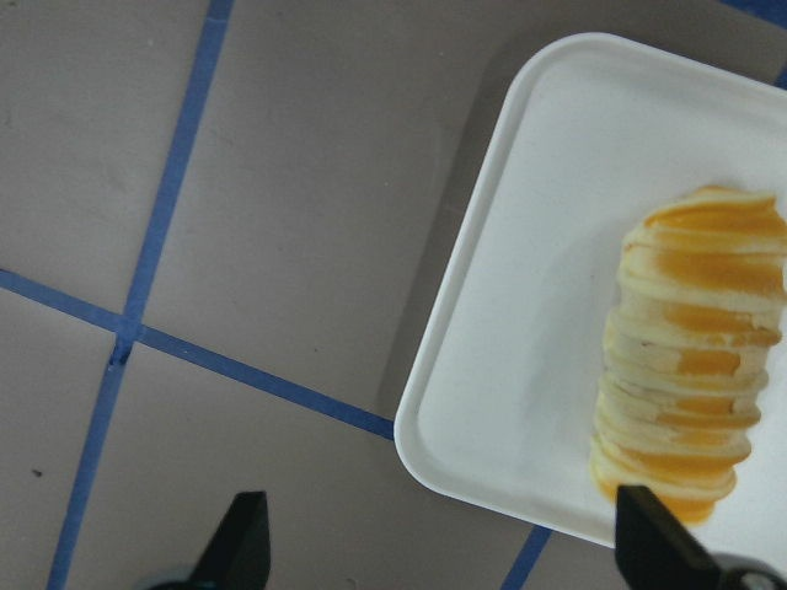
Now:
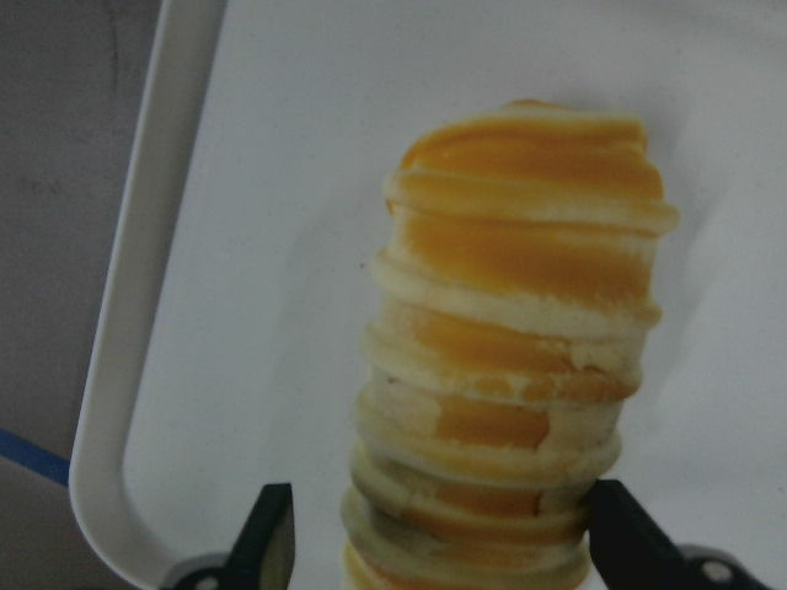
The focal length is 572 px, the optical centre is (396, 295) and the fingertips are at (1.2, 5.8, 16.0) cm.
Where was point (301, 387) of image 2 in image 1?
[549, 356]
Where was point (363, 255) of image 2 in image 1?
[593, 270]
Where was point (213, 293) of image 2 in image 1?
[494, 297]
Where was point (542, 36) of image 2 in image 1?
[709, 144]
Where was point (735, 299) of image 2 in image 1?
out of view
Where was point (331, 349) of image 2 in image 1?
[570, 330]
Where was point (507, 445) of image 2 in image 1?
[717, 374]
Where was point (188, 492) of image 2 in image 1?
[463, 429]
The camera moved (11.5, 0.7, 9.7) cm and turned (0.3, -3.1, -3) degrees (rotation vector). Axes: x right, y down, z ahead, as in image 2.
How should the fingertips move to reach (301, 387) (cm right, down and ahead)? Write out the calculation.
Match in image 1: (549, 356)
Lens distortion: small
With the camera's turn undone = (549, 356) rotated by (-0.3, 3.1, 3) degrees = (579, 369)
Parallax in x = 579 - 301 = 278 px
Pixels from centre = 579 - 396 = 183 px
Depth = (focal length * move right - pixels from centre * move ahead) / parallax = (572 * 11.5 - 183 * 9.7) / 278 = (6578 - 1775.1) / 278 = 4802.9 / 278 = 17.3 cm
Right of the camera = (x - centre x) * depth / focal length = (301 - 396) * 17.3 / 572 = -2.9 cm
Down from the camera = (y - centre y) * depth / focal length = (387 - 295) * 17.3 / 572 = 2.8 cm
Offset = (right, down, depth) - fingertips = (-2.9, 2.8, 17.3) - (1.2, 5.8, 16.0) = (-4.1, -3.0, 1.3) cm
Between the fingers? no
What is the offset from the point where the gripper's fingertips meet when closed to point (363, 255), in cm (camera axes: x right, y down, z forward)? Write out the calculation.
Match in image 1: (593, 270)
Lens distortion: small
With the camera's turn undone = (593, 270) rotated by (-0.3, 3.1, 3) degrees = (629, 284)
Parallax in x = 629 - 363 = 266 px
Pixels from centre = 629 - 396 = 233 px
Depth = (focal length * move right - pixels from centre * move ahead) / parallax = (572 * 11.5 - 233 * 9.7) / 266 = (6578 - 2260.1) / 266 = 4317.9 / 266 = 16.2 cm
Right of the camera = (x - centre x) * depth / focal length = (363 - 396) * 16.2 / 572 = -0.9 cm
Down from the camera = (y - centre y) * depth / focal length = (255 - 295) * 16.2 / 572 = -1.1 cm
Offset = (right, down, depth) - fingertips = (-0.9, -1.1, 16.2) - (1.2, 5.8, 16.0) = (-2.1, -6.9, 0.2) cm
Between the fingers? no
